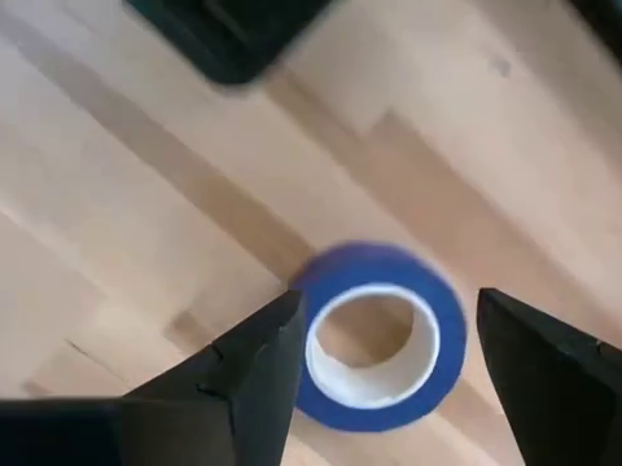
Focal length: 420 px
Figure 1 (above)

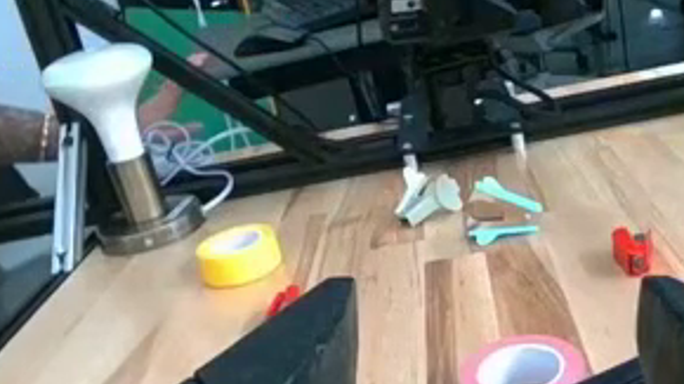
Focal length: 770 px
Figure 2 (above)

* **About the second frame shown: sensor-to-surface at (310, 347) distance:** 8.3 cm
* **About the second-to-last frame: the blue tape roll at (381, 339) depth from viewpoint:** 15.6 cm
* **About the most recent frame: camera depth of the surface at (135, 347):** 54.5 cm
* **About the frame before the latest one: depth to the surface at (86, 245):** 14.9 cm
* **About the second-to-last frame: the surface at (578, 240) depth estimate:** 15.0 cm
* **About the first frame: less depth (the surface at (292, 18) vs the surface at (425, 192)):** the surface at (292, 18)
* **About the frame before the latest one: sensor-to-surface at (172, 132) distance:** 14.3 cm
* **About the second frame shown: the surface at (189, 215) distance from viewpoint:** 72.9 cm
